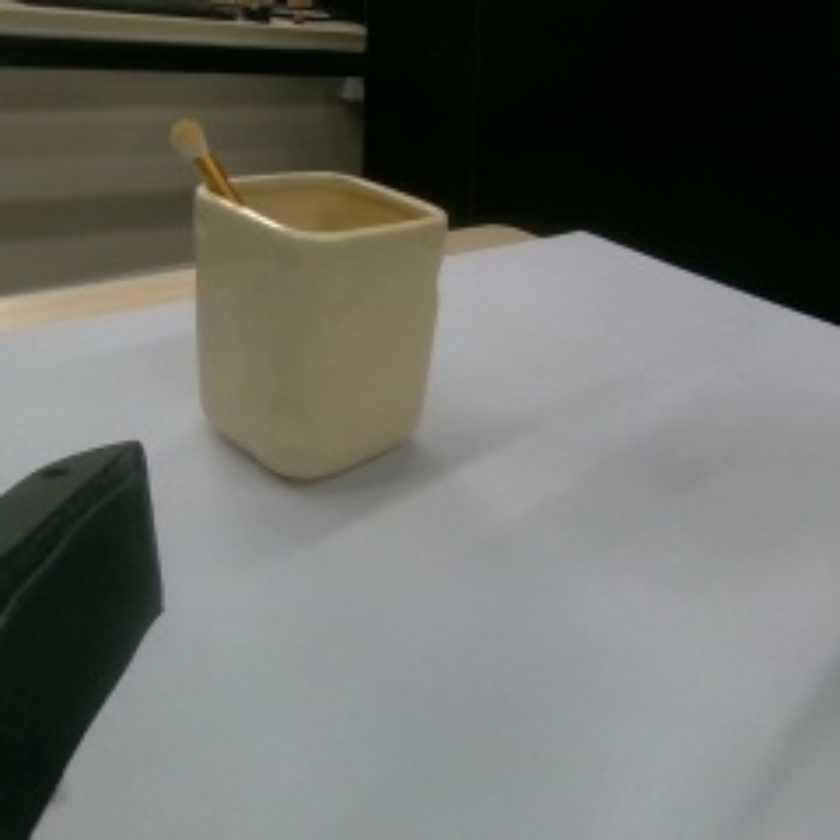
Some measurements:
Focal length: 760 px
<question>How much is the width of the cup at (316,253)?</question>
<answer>9.7 centimetres</answer>
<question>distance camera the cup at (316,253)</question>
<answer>26.7 centimetres</answer>
